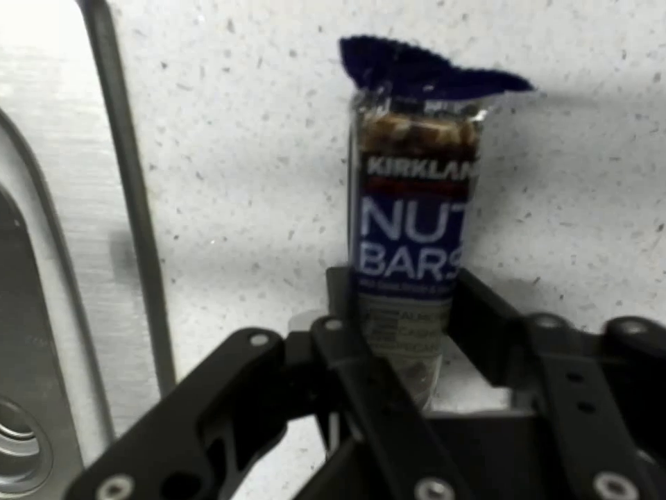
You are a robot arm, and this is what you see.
**I need to know which is nearer the camera, the spot at [540, 60] or the spot at [196, 221].**
spot at [540, 60]

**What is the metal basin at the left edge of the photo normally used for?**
It is normally used for washing things and draining away water.

**What's the distance from my viewpoint to the blue label at [411, 230]? (in centimeters) Just the number.**
13.5

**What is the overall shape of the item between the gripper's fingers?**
Long and rectangular

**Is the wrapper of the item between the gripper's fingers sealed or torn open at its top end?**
It looks sealed.

**Depth reading at the spot at [517, 276]? (in centimeters) Just the number.**
17.4

**Please tell me the depth of the spot at [651, 335] as seen from the camera. (in centimeters) Just the number.**
12.1

